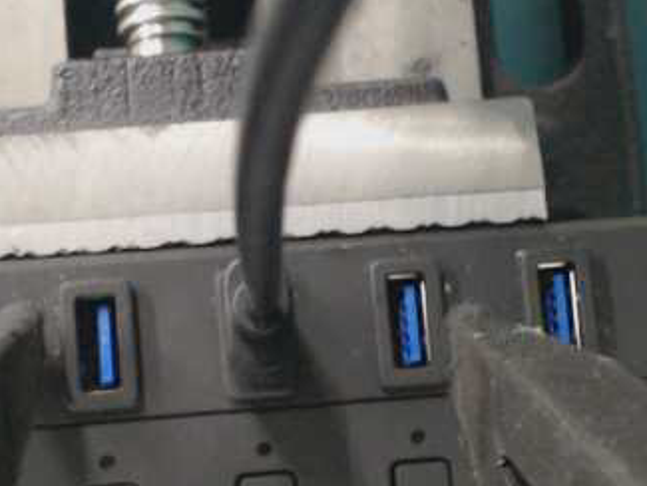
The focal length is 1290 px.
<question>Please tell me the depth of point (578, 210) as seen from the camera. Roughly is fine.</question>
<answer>9 in.</answer>
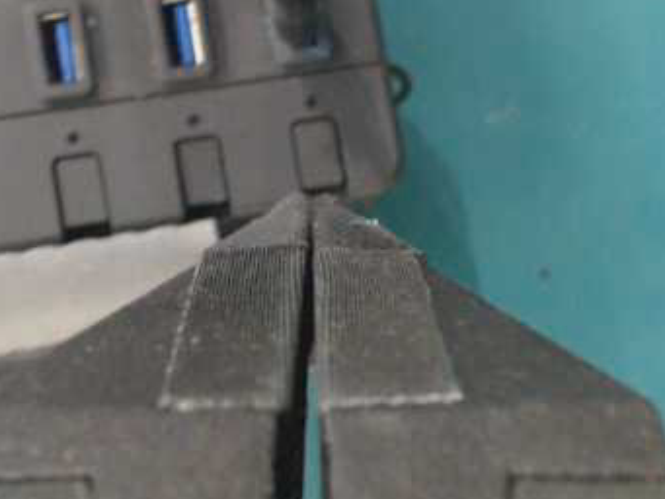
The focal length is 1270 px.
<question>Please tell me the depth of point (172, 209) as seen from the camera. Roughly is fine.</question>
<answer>8 in.</answer>
